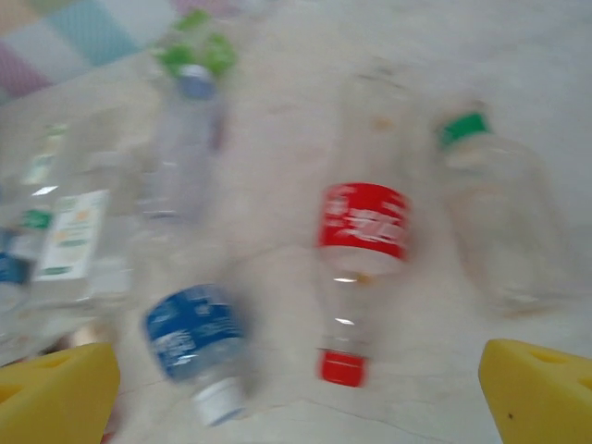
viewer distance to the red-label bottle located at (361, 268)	9.2 in.
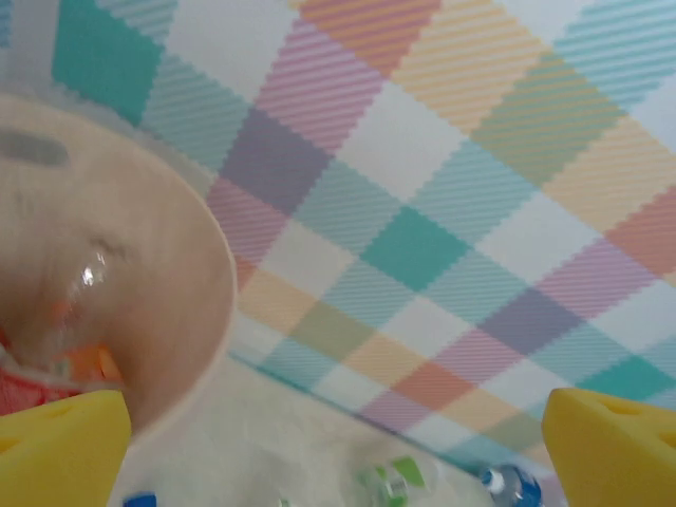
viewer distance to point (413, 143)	14.8 in.
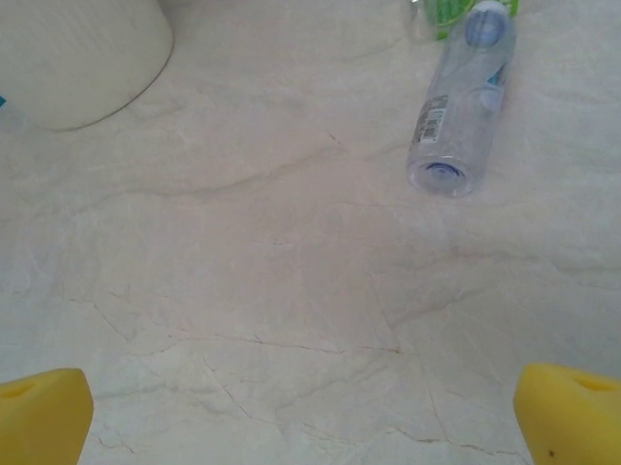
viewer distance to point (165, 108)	18.8 in.
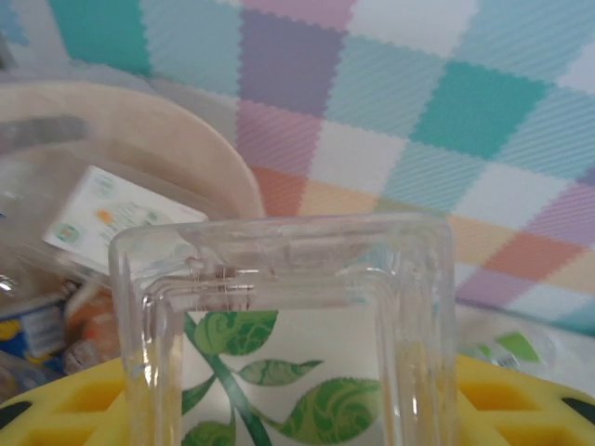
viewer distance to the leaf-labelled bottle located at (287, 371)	2.4 in.
